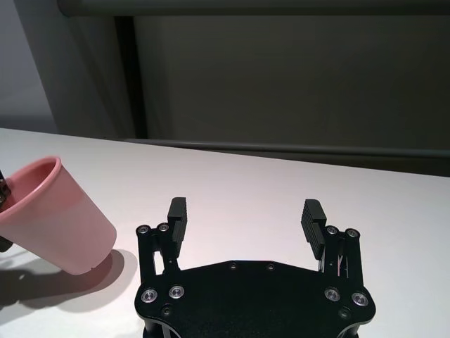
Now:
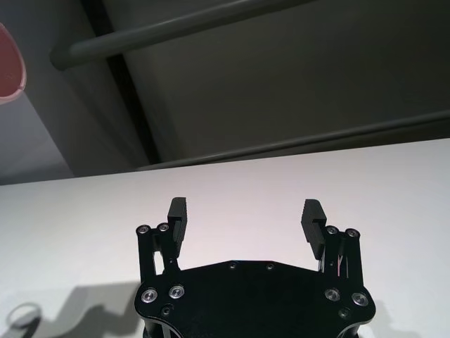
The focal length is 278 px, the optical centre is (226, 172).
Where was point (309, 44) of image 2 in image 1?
[322, 54]
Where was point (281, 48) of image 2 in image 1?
[295, 51]
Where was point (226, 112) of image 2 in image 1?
[227, 101]
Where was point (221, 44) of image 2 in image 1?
[237, 32]
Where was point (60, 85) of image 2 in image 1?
[62, 32]
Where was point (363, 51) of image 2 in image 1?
[371, 74]
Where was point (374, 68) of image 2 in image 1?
[377, 92]
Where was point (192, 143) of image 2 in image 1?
[185, 125]
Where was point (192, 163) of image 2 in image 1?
[183, 145]
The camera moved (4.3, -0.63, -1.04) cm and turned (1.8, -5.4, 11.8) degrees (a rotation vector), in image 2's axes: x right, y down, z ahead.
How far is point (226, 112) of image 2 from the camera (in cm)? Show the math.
In image 1: (227, 101)
Lens distortion: small
With the camera's turn undone = (227, 101) rotated by (-1.8, 5.4, -11.8) degrees = (239, 109)
Disparity in x = 239 - 226 = 13 px
Pixels from centre = 239 - 226 = 13 px
Depth = (focal length * move right - pixels from centre * move ahead) / disparity = (278 * 4.3 - 13 * (-1.04)) / 13 = (1195.4 - (-13.52)) / 13 = 1208.92 / 13 = 93.0 cm
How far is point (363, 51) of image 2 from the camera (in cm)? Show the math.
In image 1: (371, 74)
Lens distortion: small
With the camera's turn undone = (371, 74) rotated by (-1.8, 5.4, -11.8) degrees = (380, 48)
Disparity in x = 380 - 363 = 17 px
Pixels from centre = 380 - 226 = 154 px
Depth = (focal length * move right - pixels from centre * move ahead) / disparity = (278 * 4.3 - 154 * (-1.04)) / 17 = (1195.4 - (-160.16)) / 17 = 1355.56 / 17 = 79.7 cm
